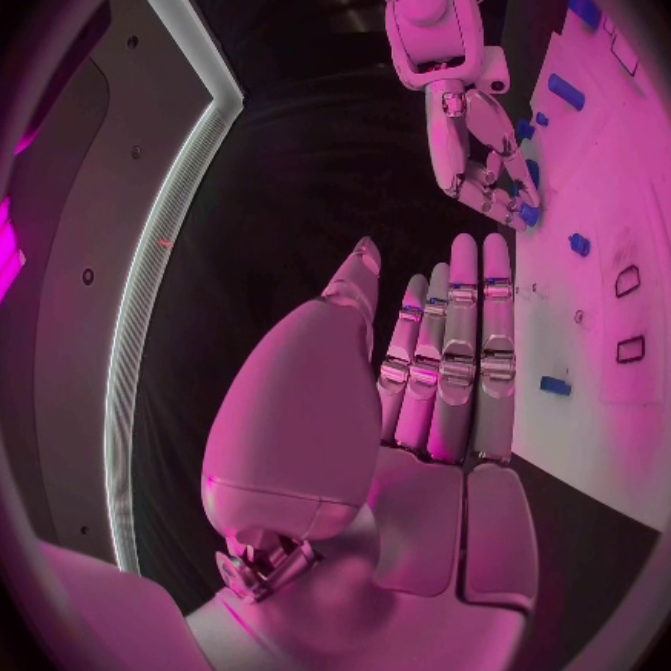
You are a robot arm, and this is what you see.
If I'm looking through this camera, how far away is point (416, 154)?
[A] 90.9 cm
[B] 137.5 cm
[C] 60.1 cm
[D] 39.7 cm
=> [C]
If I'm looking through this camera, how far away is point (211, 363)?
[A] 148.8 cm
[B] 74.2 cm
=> [B]
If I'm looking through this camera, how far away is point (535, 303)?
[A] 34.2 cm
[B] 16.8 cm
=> [B]
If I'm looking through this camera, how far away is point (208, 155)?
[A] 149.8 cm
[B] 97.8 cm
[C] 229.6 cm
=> [B]
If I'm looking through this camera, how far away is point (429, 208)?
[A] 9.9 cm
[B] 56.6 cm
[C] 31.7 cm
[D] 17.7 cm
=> [B]
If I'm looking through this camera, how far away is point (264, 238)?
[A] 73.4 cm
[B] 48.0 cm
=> [A]
